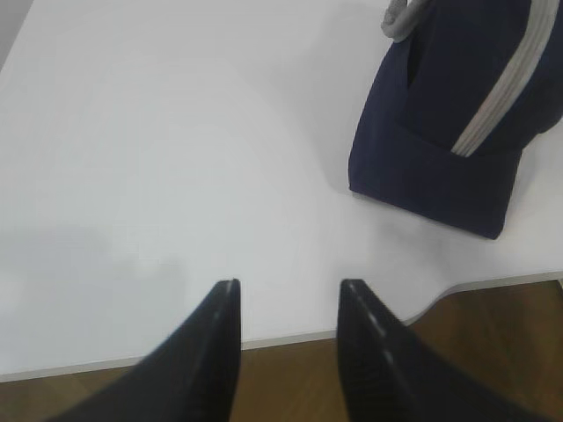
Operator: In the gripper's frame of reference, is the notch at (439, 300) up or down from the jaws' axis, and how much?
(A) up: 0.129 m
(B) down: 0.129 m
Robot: B
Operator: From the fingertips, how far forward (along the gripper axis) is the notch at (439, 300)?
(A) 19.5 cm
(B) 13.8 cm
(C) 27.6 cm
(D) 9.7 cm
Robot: A
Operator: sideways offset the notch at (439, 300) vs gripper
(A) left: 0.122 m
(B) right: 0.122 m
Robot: B
